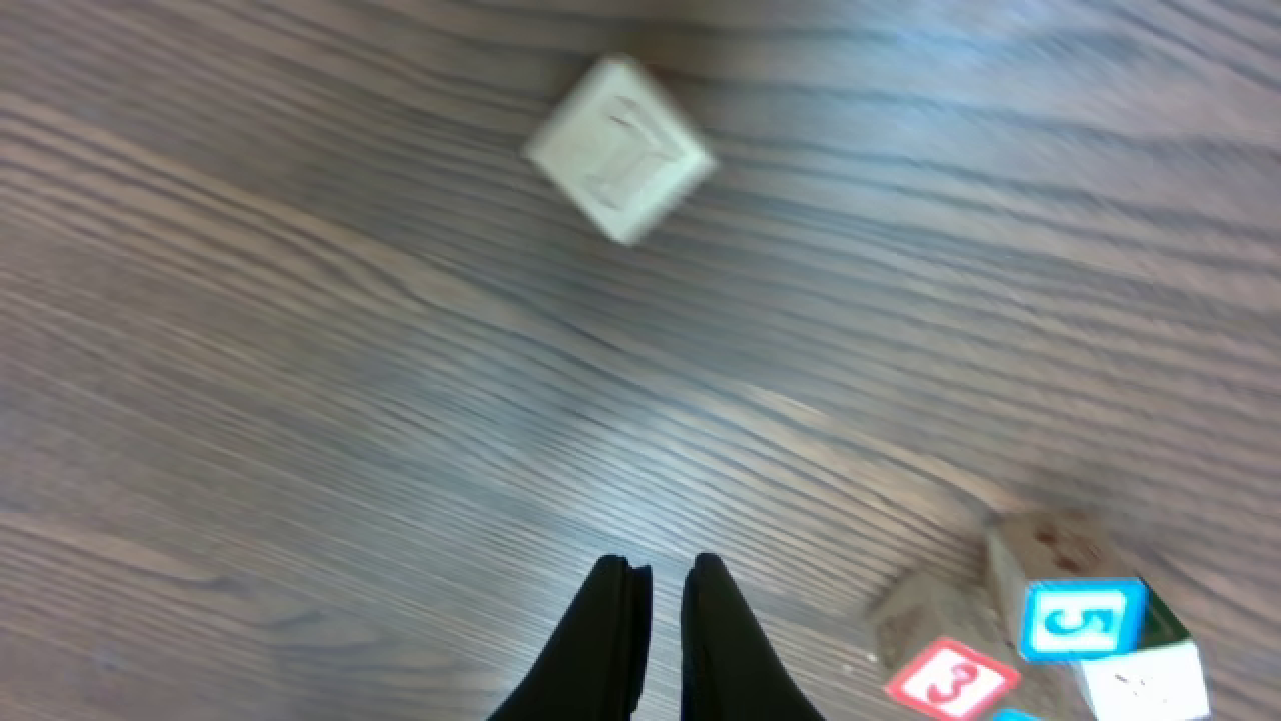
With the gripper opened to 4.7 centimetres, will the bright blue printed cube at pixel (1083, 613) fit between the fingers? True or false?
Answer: True
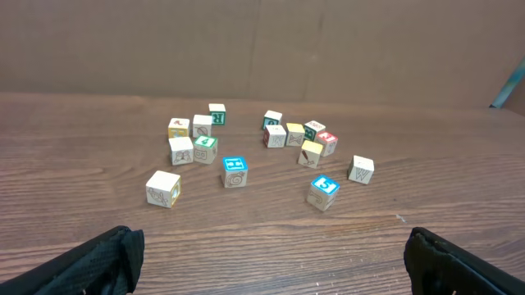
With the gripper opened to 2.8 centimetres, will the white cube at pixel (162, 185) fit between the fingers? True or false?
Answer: False
